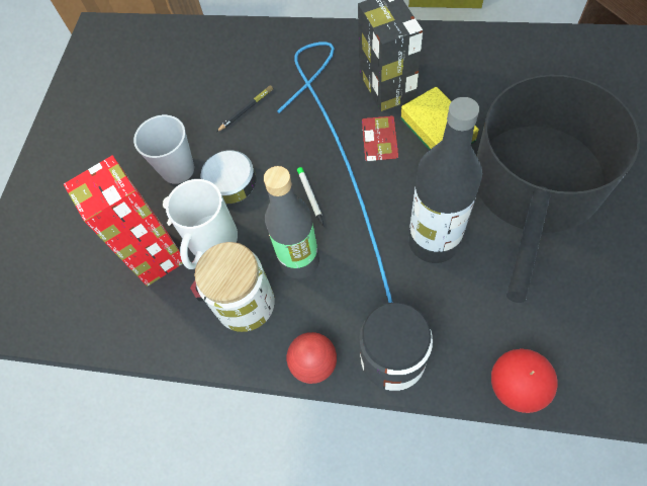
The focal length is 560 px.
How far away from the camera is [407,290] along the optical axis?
2.661ft

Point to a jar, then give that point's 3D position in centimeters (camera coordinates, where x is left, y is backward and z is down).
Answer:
(235, 287), at (11.1, -69.6, 5.5)

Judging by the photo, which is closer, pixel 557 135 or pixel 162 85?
pixel 557 135

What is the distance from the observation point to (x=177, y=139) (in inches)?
35.73

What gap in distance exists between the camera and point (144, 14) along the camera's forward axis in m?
1.108

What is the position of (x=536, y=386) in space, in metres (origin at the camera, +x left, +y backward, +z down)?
(-0.252, -0.672, 0.170)

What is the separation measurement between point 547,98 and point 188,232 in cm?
57.0

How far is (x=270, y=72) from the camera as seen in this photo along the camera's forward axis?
3.327 ft

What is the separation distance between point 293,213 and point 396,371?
22.5 cm

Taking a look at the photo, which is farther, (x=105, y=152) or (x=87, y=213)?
(x=105, y=152)

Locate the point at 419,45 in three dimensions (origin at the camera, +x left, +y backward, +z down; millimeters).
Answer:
(-144, -850, -299)

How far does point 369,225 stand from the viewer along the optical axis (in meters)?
0.856

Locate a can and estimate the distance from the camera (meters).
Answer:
(230, 175), 0.880 meters

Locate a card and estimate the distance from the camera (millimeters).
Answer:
(379, 138), 931 millimeters

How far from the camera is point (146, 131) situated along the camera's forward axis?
2.869 feet

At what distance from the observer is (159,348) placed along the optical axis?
80.0 cm

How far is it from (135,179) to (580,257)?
0.706 meters

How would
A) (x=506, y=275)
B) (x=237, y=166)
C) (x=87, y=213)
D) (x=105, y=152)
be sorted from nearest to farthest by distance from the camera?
(x=87, y=213) < (x=506, y=275) < (x=237, y=166) < (x=105, y=152)

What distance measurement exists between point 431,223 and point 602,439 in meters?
1.198

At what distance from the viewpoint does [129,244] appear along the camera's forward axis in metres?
0.742
